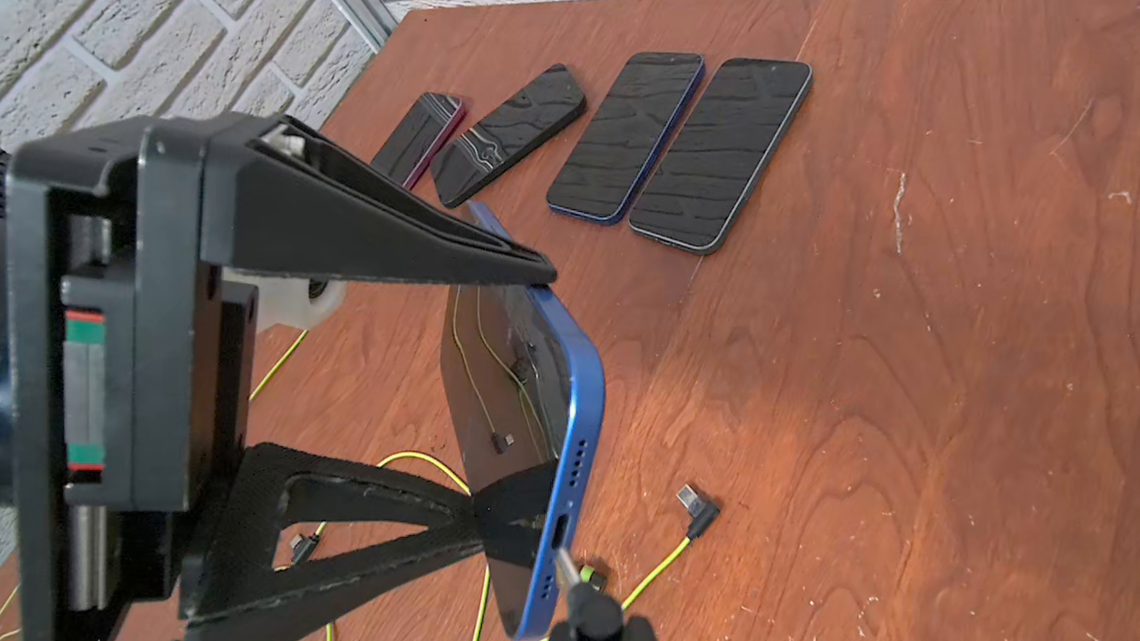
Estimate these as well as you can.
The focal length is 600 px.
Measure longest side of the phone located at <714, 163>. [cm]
About 14.8 cm
